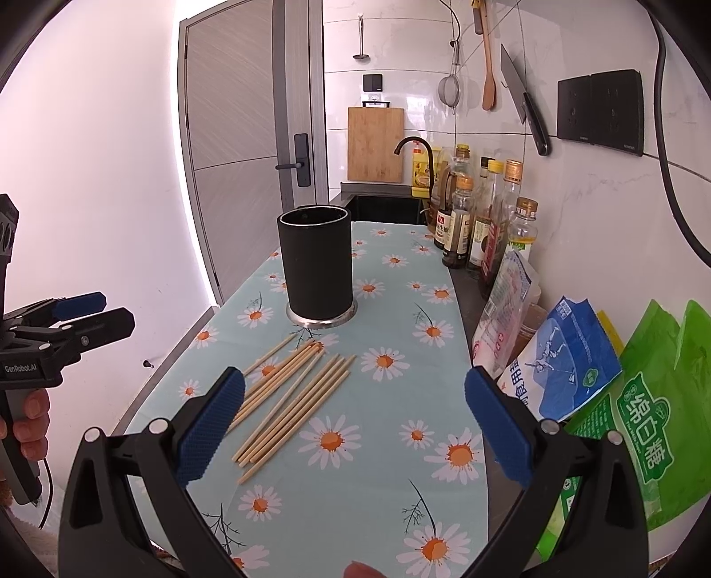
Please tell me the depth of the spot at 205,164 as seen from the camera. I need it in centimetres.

I'd say 131.0cm.

